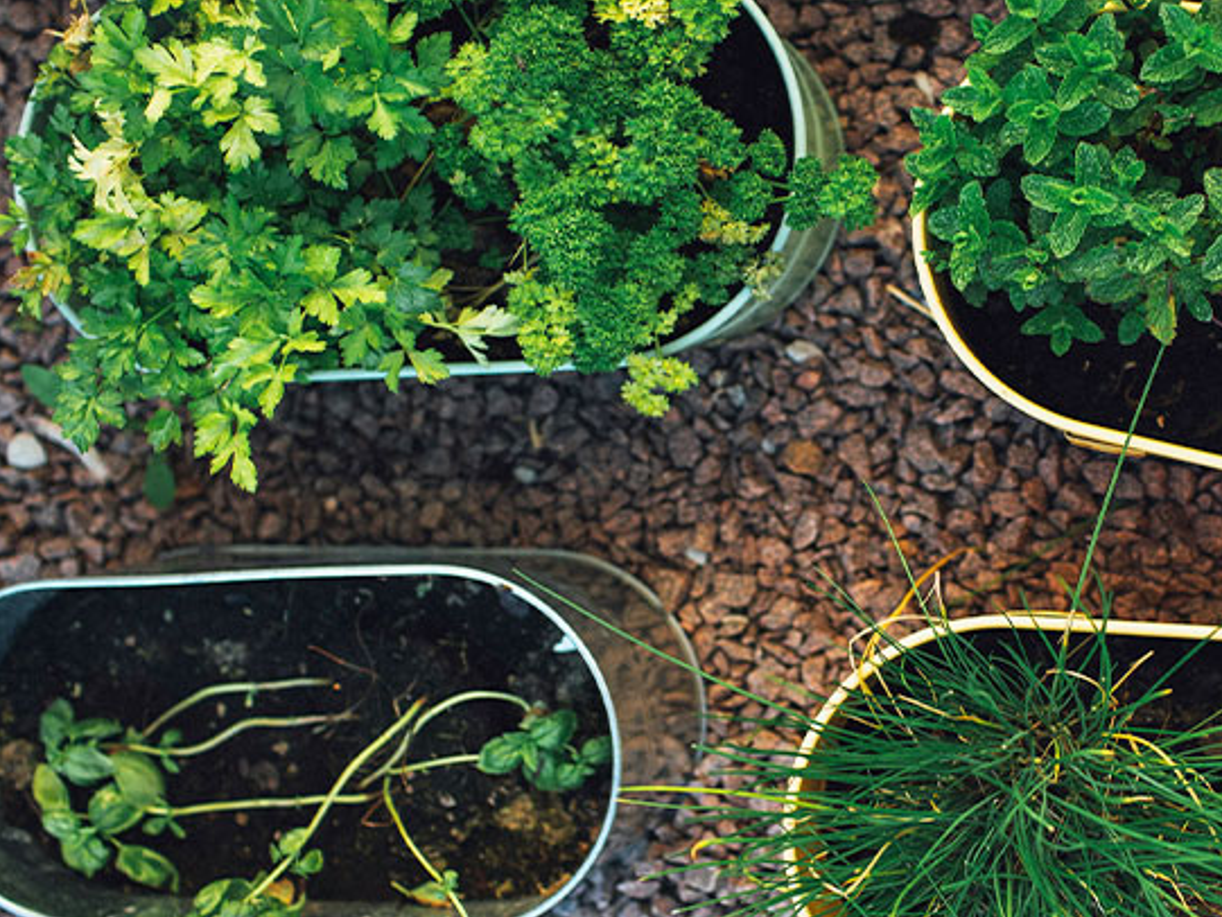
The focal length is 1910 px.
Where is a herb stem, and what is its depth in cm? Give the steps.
Position in the image: (236, 732)
Edge pixels: (123, 748), (351, 712)
Size in the image = sqrt((351 - 123)**2 + (748 - 712)**2) = 231 px
Actual size ~ 11.1 cm
Depth = focal length * actual size / size in the image = 1910 * 11.1 / 231 = 91.8 cm
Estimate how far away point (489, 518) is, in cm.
95.2
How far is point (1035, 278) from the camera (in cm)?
74.8
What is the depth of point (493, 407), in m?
0.947
